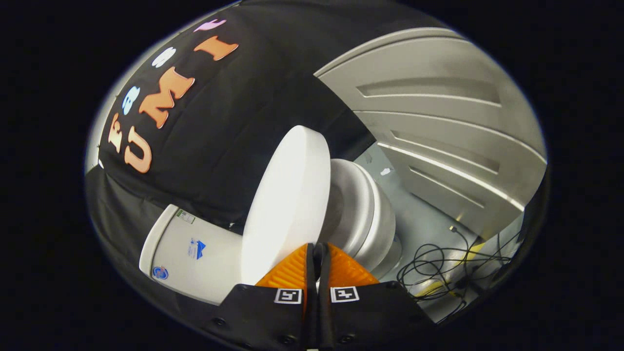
[request] Ranking the surface at 228,147 and the surface at 271,78 by distance from the camera, which comes out farther?
[reply] surface at 228,147
[request] From where this photo was taken, how far away is the surface at 254,90, in centimeters? Number only.
[reply] 71.5
[request] Along the viewing direction, how far away is the surface at 189,135, in centimeters? Number only.
[reply] 71.4
